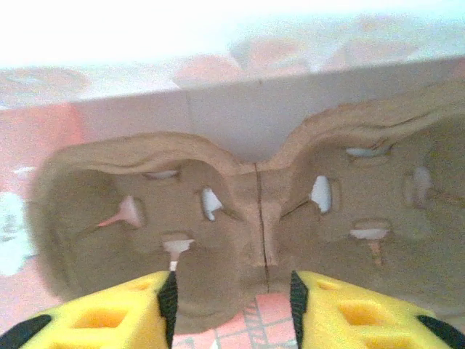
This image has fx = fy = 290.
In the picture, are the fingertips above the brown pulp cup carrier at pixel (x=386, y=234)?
No.
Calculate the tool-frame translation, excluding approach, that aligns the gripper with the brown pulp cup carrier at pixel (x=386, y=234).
Right by 9.0cm; down by 3.0cm.
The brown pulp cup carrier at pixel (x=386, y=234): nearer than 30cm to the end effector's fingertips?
Yes.
